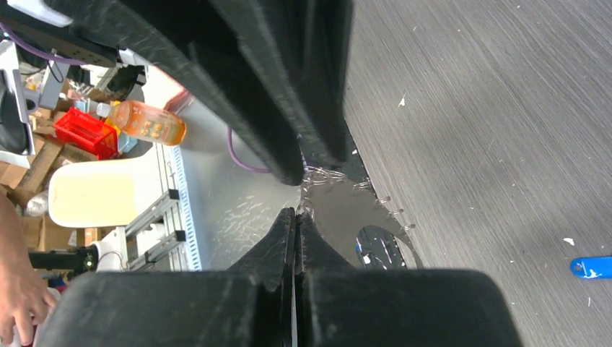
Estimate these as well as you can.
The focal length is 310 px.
Q: So how far away from us is the point at <109, 183> in this picture? (Unit: centimetres) Answer in a sentence.
A: That's 164 centimeters.
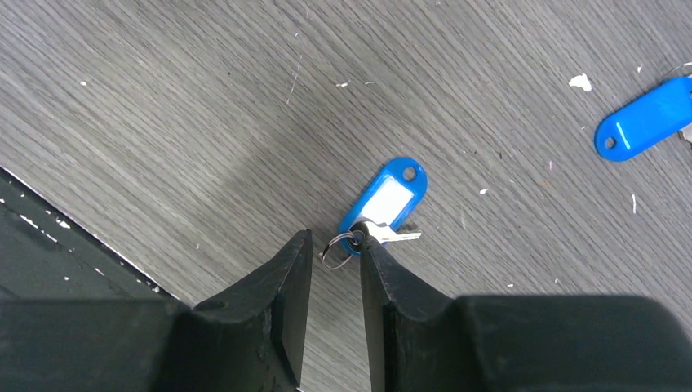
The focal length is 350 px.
Q: So how far away from us is the point at <248, 42> in this picture? (Unit: centimetres) Answer in a sentence.
A: That's 14 centimeters.
